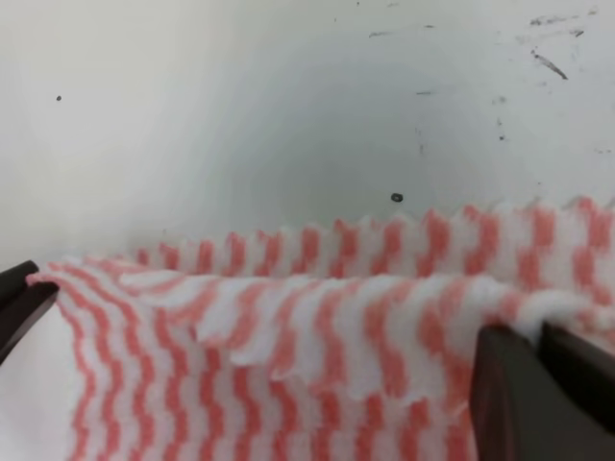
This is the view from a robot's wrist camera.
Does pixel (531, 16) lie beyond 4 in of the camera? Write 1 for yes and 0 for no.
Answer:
1
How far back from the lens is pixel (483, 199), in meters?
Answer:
0.180 m
